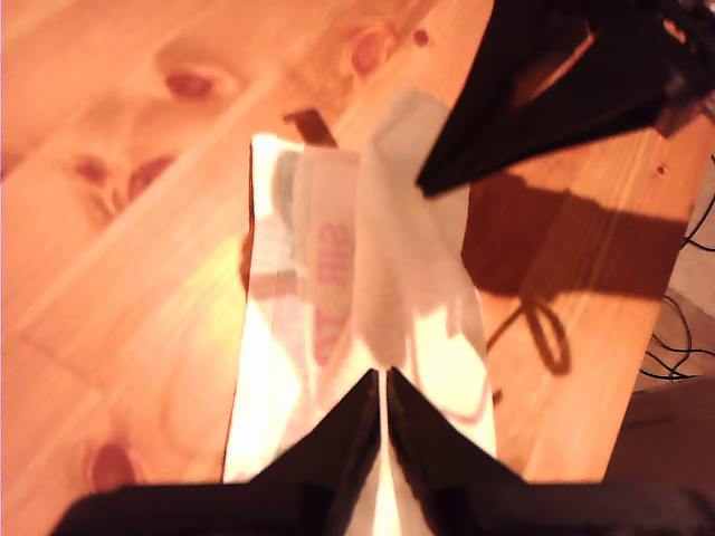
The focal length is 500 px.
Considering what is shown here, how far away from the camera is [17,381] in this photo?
20.5cm

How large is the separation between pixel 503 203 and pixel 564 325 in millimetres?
81

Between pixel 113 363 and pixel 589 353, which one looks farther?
pixel 589 353

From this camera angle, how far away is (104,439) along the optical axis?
20.8cm

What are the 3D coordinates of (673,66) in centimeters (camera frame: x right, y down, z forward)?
(7.7, -5.4, 12.9)

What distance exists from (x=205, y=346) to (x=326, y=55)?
7.30 inches

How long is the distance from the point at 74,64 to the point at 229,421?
0.630 feet

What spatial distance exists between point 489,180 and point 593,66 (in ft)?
0.552

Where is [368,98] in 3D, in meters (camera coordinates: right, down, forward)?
(-0.001, -0.107, 0.301)

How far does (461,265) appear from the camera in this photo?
0.919 ft

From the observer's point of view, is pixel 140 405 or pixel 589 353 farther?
pixel 589 353

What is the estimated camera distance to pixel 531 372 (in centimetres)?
27.9

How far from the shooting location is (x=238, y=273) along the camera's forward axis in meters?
0.246

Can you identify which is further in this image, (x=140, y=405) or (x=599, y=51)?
(x=140, y=405)

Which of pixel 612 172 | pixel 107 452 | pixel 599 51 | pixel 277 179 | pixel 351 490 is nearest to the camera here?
pixel 351 490

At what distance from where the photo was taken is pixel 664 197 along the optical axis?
0.355 m

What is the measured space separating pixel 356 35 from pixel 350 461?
29.1 centimetres

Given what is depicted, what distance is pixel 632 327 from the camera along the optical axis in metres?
0.309

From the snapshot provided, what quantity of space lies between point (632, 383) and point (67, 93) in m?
0.340

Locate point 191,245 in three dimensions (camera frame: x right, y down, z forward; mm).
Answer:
(-86, -16, 243)

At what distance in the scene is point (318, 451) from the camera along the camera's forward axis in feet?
0.293

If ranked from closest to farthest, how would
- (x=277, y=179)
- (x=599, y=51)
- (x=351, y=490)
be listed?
(x=351, y=490) → (x=599, y=51) → (x=277, y=179)

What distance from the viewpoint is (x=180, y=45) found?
273 mm
